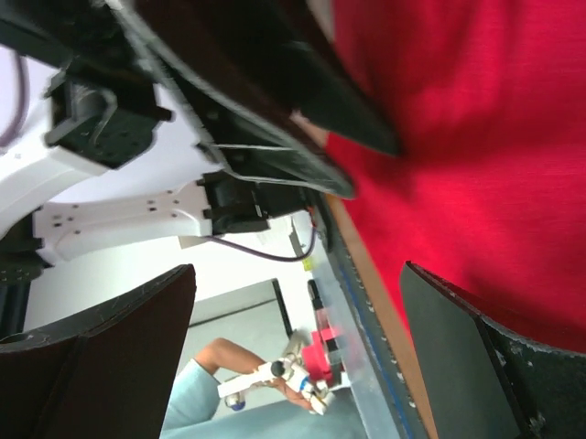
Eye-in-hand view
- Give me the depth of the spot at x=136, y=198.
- Maybe 44.5 centimetres.
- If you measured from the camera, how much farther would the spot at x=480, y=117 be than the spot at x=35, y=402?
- Close to 5.0 centimetres.
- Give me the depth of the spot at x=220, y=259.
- Depth: 270.4 centimetres.
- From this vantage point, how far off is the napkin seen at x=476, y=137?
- I'd estimate 11.5 centimetres.
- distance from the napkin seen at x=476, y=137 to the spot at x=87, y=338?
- Approximately 12.0 centimetres.
